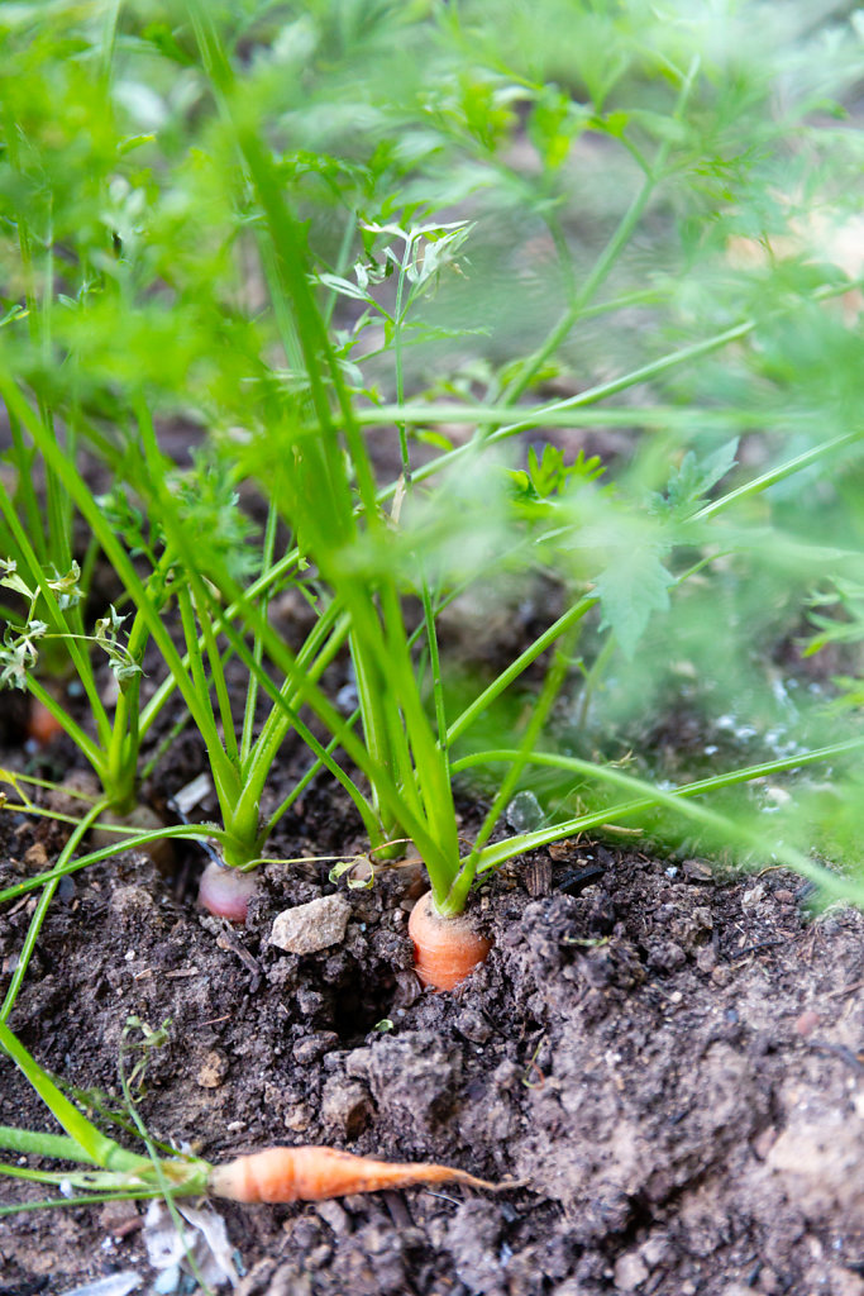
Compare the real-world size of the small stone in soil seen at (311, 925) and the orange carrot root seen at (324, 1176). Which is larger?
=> the orange carrot root
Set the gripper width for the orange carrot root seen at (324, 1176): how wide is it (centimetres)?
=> around 1.5 cm
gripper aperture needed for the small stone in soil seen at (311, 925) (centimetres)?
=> around 1.6 cm
